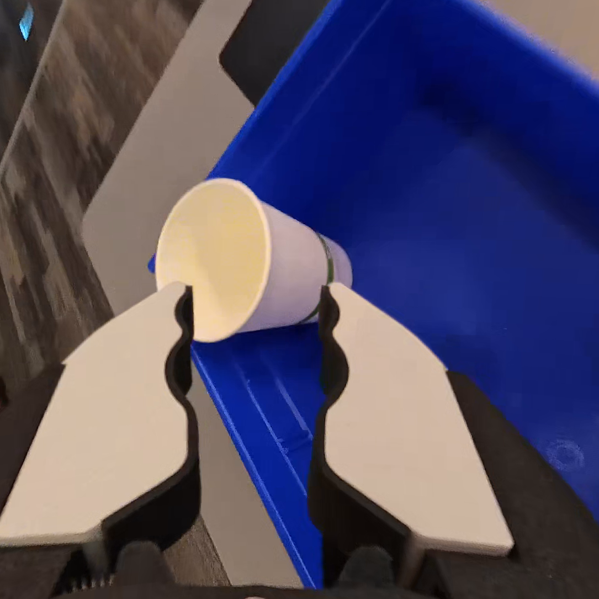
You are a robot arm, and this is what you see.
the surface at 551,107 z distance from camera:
19 cm
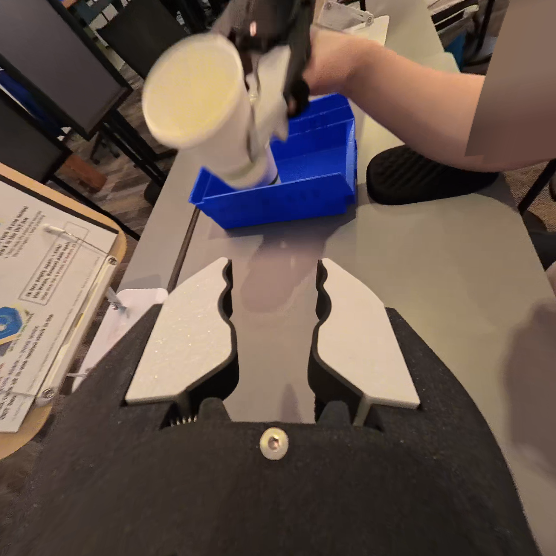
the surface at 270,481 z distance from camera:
4 cm
